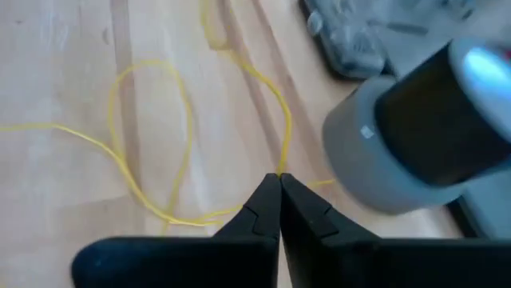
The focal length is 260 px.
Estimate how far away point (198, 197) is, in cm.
19.0
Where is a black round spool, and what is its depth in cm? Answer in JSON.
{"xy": [444, 141], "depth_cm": 18.3}
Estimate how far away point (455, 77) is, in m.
0.173
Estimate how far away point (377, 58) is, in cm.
30.8
